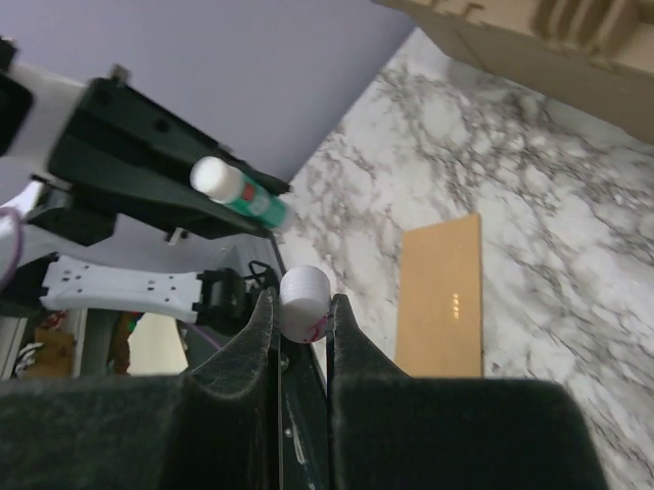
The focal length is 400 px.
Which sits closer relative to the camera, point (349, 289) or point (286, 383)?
point (286, 383)

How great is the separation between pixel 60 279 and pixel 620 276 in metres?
0.627

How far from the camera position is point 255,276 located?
740mm

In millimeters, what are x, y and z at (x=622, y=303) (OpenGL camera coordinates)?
(252, -48, -340)

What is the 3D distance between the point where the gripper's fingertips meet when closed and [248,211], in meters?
0.083

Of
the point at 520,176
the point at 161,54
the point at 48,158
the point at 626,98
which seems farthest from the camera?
the point at 161,54

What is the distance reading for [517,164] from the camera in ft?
1.498

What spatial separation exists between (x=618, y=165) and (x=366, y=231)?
12.46 inches

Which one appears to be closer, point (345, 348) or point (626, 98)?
point (345, 348)

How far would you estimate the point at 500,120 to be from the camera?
493 mm

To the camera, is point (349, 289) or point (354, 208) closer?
point (349, 289)

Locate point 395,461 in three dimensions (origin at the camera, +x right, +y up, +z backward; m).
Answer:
(0.005, -0.016, -0.029)

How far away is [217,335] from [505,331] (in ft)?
1.838

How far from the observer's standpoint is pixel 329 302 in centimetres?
13.4

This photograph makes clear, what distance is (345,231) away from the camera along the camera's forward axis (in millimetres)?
631

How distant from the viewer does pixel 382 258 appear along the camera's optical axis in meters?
0.557

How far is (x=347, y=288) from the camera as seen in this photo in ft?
1.926

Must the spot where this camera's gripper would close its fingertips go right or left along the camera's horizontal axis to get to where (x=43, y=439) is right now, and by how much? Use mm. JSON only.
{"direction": "left", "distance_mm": 16}

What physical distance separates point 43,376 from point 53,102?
88.08 inches

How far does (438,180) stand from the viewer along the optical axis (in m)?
0.531

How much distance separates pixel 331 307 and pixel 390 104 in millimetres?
598

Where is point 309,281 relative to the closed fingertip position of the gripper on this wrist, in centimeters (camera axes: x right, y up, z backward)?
(-0.1, 0.8, 1.0)

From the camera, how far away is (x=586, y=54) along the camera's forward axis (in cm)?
24.2

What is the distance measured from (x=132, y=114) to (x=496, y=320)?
0.374 metres

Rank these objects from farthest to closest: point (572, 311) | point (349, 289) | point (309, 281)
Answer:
point (349, 289), point (572, 311), point (309, 281)

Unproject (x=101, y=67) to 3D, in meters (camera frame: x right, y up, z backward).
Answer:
(-0.354, 0.279, -0.613)

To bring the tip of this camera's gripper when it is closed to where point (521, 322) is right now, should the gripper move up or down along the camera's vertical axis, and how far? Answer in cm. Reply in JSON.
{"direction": "down", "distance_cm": 5.4}
